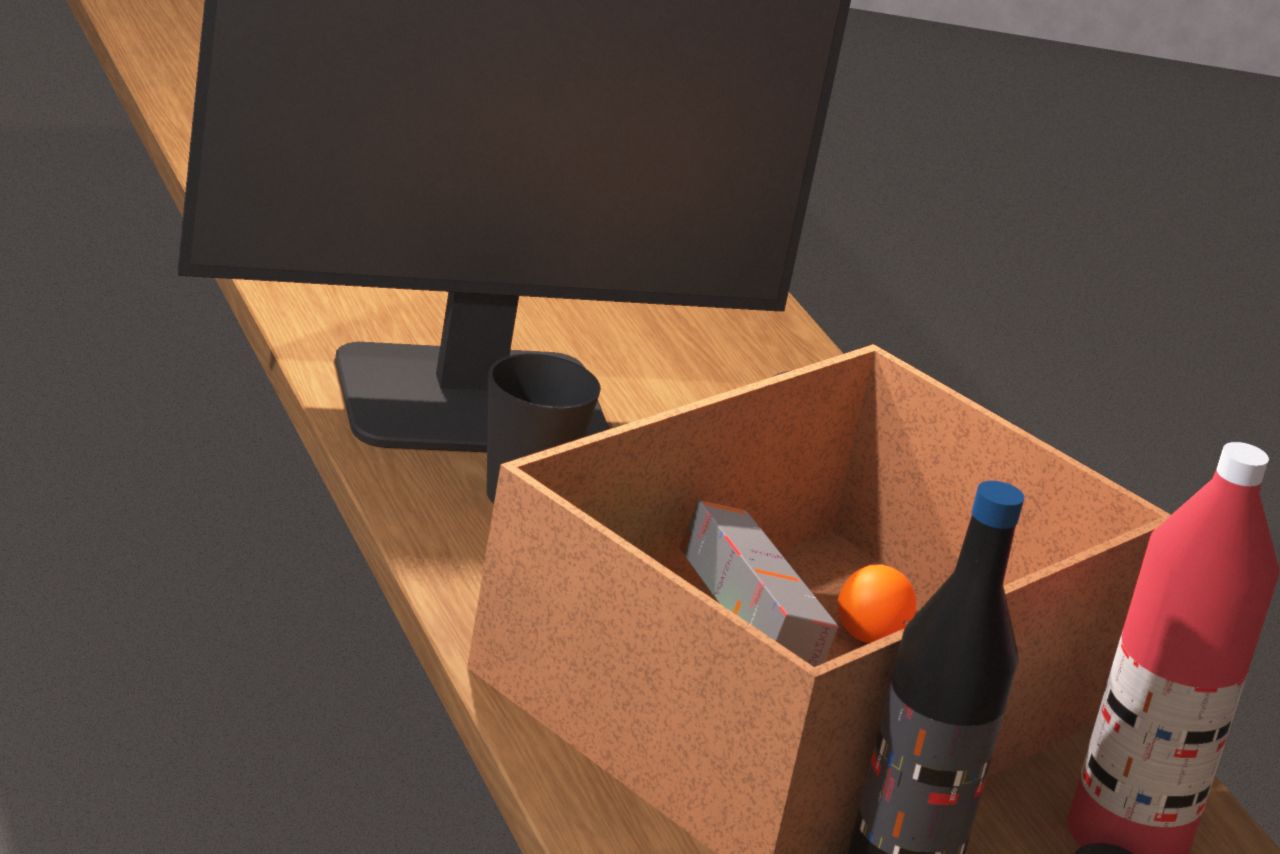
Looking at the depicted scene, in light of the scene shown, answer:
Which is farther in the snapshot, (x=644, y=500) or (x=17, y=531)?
(x=17, y=531)

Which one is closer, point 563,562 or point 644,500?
point 563,562

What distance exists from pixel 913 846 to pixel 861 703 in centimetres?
10.0

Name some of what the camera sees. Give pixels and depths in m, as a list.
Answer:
- box [756, 580]: 1.987 m
- bottle [1180, 666]: 1.879 m

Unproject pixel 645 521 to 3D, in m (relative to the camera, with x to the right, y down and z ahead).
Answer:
(0.004, 0.070, 2.102)

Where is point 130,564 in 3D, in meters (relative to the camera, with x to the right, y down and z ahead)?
(-0.605, 0.163, 3.355)

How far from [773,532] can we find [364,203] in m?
0.422

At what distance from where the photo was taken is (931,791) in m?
1.828

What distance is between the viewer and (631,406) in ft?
7.996

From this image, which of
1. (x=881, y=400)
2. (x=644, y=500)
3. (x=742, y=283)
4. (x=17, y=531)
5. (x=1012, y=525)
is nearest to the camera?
(x=1012, y=525)

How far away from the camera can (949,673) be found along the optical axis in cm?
178.7

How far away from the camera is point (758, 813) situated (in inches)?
73.04

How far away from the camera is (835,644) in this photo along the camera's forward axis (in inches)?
84.50

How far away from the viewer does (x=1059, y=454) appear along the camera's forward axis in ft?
6.944

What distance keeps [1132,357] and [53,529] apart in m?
1.757

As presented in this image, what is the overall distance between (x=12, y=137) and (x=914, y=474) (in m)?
2.492

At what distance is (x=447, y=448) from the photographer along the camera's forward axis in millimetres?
2311

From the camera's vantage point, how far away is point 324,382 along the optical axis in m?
2.382
